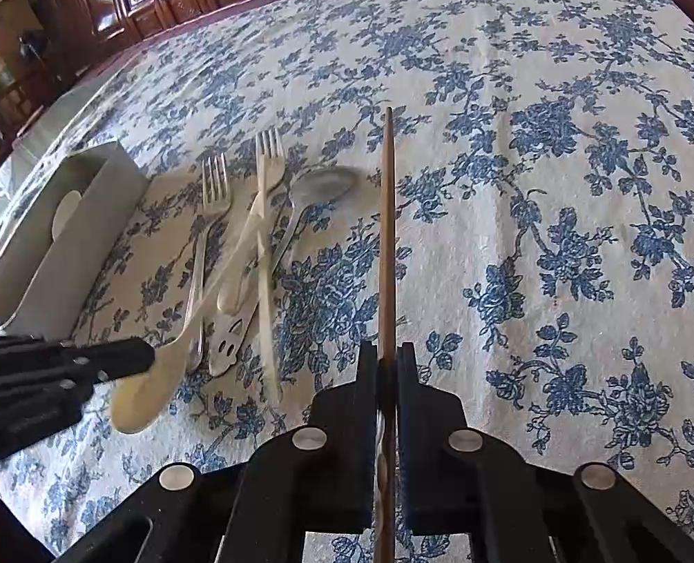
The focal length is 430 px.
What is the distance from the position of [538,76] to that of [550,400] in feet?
0.844

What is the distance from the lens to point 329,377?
0.680 ft

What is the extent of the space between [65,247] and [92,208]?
0.044 meters

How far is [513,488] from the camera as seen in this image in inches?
2.55

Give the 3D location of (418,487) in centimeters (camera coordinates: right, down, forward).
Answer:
(1.2, 3.8, 7.1)

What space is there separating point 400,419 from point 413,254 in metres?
0.151

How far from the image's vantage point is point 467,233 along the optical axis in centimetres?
22.7

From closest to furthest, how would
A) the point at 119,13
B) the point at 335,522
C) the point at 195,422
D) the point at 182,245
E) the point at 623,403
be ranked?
the point at 335,522 < the point at 623,403 < the point at 195,422 < the point at 182,245 < the point at 119,13

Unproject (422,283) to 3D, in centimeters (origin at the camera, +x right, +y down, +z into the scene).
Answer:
(3.9, 0.1, 21.9)

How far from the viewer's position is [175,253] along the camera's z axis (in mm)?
304

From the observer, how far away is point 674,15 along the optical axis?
0.958 feet

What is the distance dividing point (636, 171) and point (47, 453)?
44.5cm

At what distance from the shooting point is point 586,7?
34.0cm

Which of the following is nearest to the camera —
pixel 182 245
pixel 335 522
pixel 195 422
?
pixel 335 522

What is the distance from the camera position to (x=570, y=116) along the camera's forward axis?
251mm

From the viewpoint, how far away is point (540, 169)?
9.27 inches

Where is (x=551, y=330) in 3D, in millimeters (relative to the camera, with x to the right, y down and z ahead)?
(94, 24, 181)

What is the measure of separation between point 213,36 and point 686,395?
0.782 metres

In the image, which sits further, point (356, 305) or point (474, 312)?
point (356, 305)

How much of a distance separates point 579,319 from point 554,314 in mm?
13

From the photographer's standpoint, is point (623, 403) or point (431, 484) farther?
point (623, 403)

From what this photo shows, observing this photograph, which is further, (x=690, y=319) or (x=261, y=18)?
(x=261, y=18)

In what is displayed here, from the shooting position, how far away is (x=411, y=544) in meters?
0.150
